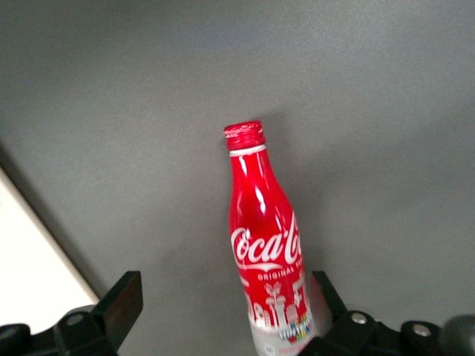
How wide is the red cap, so I know how far to open the claw in cm? Reply in plain English. 1.7 centimetres or so.
How long is the red cap in cm? Reply in plain English. It's 2.5 centimetres long.
Need depth of the red cap from the camera. (in cm) Reply in plain English. About 19.0 centimetres from the camera.
